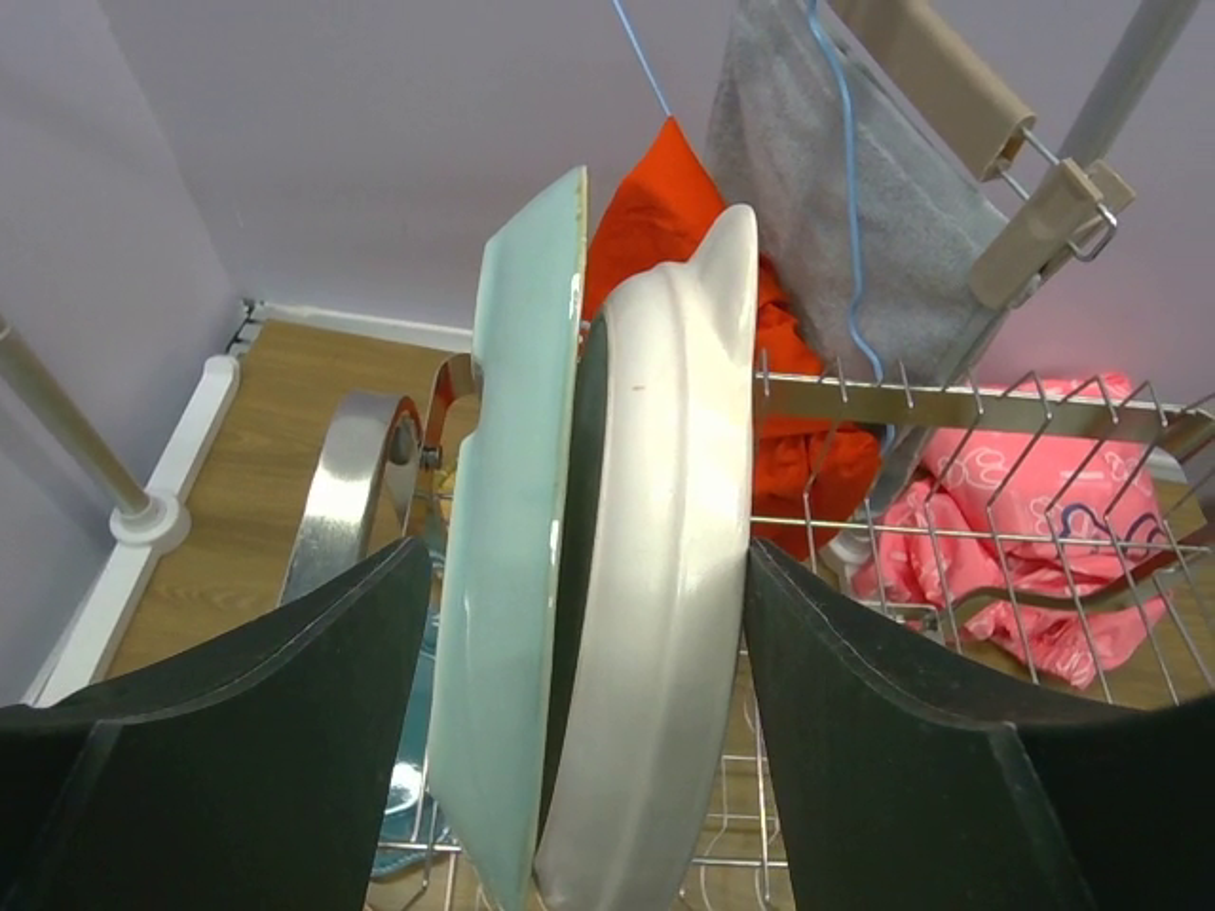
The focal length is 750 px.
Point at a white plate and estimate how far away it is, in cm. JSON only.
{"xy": [672, 336], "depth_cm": 15.8}
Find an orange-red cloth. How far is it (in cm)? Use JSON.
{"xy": [669, 204], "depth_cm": 44.0}
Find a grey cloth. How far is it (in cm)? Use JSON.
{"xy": [779, 114], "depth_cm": 39.4}
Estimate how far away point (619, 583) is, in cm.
14.0
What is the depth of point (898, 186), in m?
0.318
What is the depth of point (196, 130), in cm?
66.7
